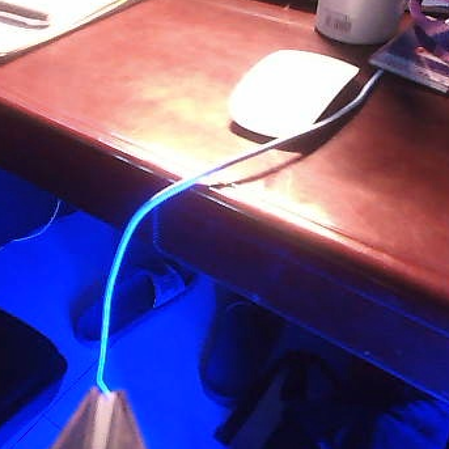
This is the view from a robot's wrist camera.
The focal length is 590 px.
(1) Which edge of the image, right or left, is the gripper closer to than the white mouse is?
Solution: left
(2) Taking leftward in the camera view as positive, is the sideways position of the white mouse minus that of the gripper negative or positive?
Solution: negative
